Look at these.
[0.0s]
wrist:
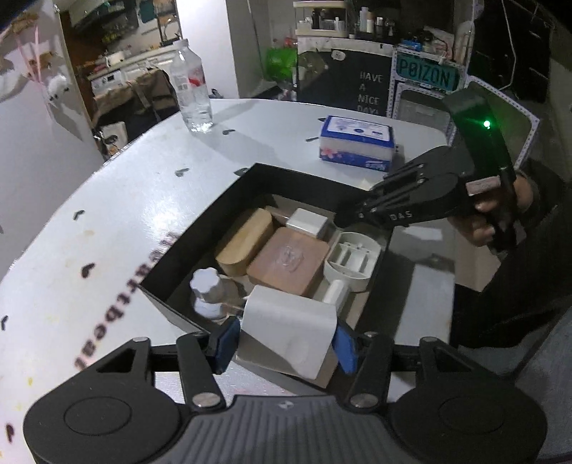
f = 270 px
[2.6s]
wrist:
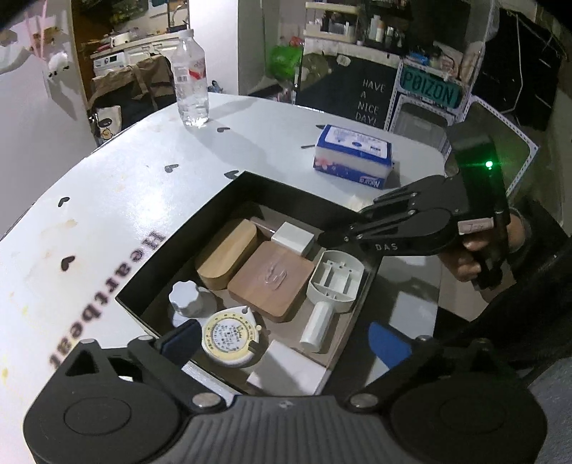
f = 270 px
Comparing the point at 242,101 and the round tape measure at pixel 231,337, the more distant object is the point at 242,101.
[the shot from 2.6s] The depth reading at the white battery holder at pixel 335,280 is 267 mm.
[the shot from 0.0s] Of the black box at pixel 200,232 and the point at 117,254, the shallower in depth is the black box at pixel 200,232.
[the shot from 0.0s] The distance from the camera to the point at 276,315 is 128 mm.
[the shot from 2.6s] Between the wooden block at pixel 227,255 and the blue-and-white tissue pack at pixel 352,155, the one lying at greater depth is the blue-and-white tissue pack.
